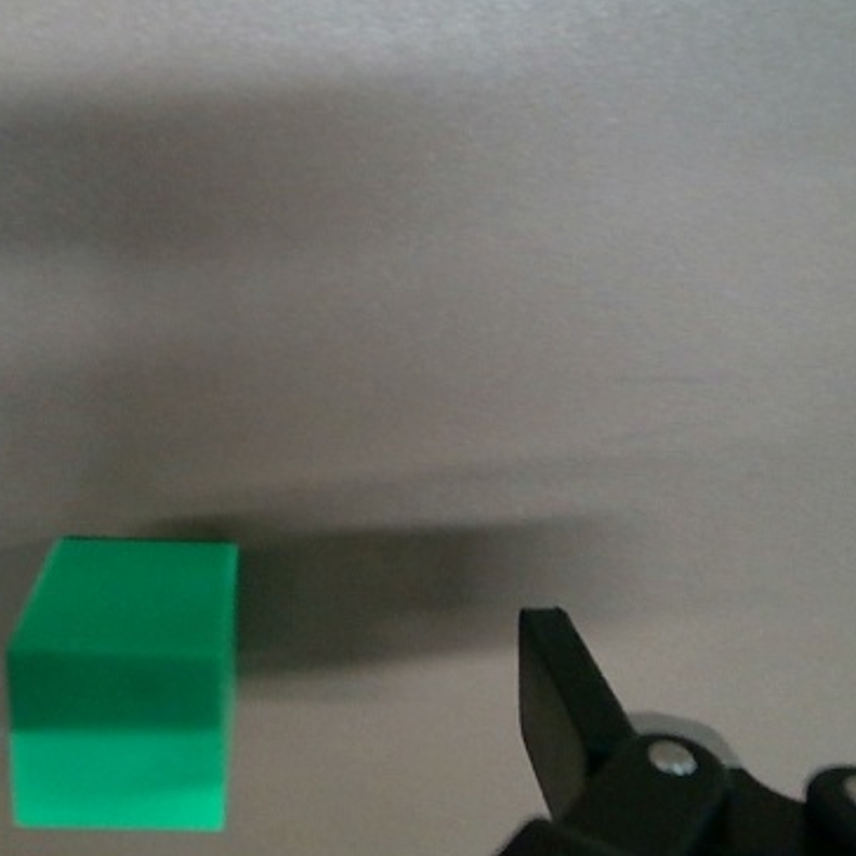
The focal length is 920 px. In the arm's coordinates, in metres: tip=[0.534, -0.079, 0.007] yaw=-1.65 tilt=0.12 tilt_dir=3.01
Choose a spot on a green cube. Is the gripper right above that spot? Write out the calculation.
Green cube: at (121, 652)
Spot straight below the gripper: (256, 585)
Gap right in the picture ≈ -0.020 m
Gap up in the picture ≈ 0.008 m (as if seen from straight overhead; perspective puts the point's pixel below the landing spot)
Picture right, in the arm's axes = (cos(yaw), sin(yaw)) = (cos(-1.65), sin(-1.65)) = (-0.079, -0.997)
Picture up, in the arm's axes = (-sin(yaw), cos(yaw)) = (0.997, -0.079)
Move = gap right × picture right + gap up × picture up = -0.020 × (-0.079, -0.997) + 0.008 × (0.997, -0.079) = (0.010, 0.019) m
New position = tip + move = (0.534, -0.079) + (0.010, 0.019) = (0.544, -0.060) m
Length of the move = √(0.010² + 0.019²) = 0.021 m
Lined up (within 0.02 m)? 0.021 ≥ 0.02, so no
